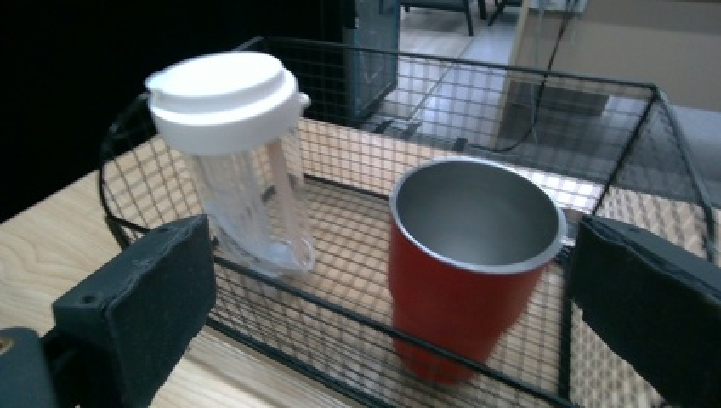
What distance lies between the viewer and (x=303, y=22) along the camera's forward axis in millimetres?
1389

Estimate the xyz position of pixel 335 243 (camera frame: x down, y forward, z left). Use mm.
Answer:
(39, 360, 23)

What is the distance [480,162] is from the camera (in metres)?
0.219

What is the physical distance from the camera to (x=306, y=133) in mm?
531

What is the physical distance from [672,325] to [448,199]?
0.571ft

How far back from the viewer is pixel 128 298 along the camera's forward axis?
0.058 metres

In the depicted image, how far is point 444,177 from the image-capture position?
22.6 cm

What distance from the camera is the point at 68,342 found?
0.055m

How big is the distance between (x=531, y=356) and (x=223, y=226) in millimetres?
238

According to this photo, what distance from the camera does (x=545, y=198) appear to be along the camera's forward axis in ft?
0.633

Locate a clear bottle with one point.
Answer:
(247,179)

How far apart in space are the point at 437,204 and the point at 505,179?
44 mm

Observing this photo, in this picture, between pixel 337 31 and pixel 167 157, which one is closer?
pixel 167 157

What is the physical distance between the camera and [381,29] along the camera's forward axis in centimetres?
183.1

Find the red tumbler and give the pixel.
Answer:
[471, 262]

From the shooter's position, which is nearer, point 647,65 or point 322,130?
point 322,130

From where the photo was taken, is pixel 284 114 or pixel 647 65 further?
pixel 647 65

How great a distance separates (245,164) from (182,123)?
39 mm

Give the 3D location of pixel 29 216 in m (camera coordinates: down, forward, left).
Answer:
(0.014, 0.405, 0.365)
